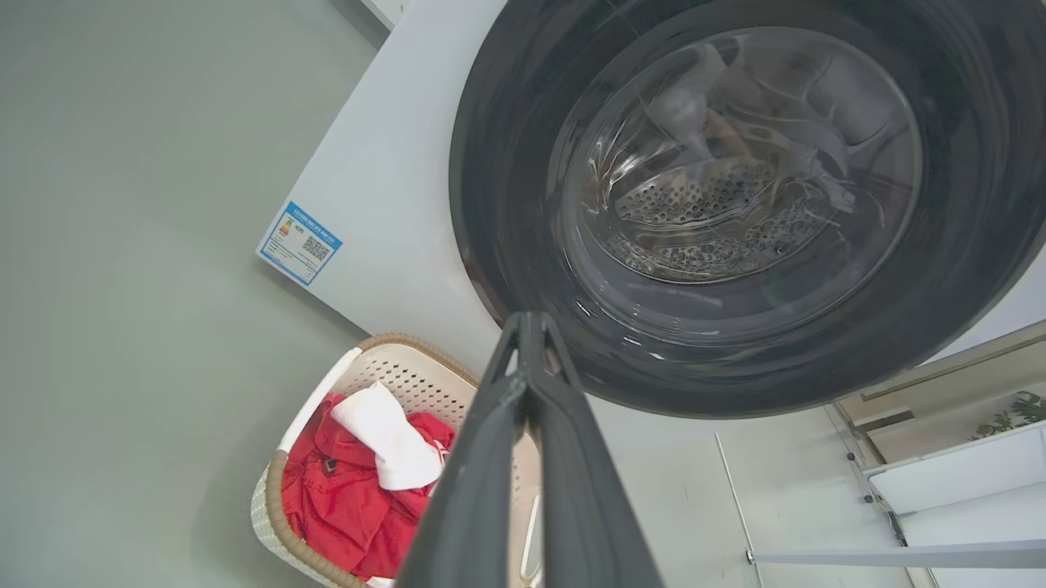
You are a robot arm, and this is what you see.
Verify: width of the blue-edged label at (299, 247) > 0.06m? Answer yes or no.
Yes.
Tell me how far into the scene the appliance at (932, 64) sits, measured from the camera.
About 0.248m.
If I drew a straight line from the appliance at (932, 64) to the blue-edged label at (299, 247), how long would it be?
About 0.626m.
